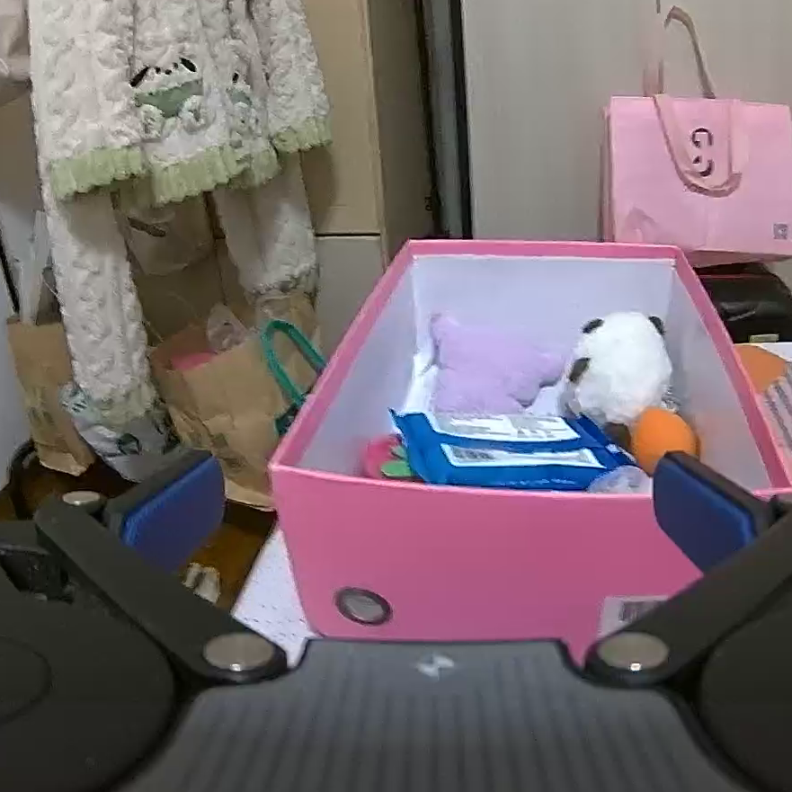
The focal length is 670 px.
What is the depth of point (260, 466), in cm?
113.4
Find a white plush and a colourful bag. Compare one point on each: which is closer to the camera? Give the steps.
White plush: pixel (620, 372), depth ~ 42.6 cm
Colourful bag: pixel (700, 177), depth ~ 101.3 cm
Depths: 42.6 < 101.3
Answer: white plush
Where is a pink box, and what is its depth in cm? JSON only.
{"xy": [460, 563], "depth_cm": 24.6}
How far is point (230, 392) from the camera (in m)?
1.092
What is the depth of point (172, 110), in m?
0.862
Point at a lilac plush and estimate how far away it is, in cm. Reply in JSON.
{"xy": [491, 368], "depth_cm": 47.5}
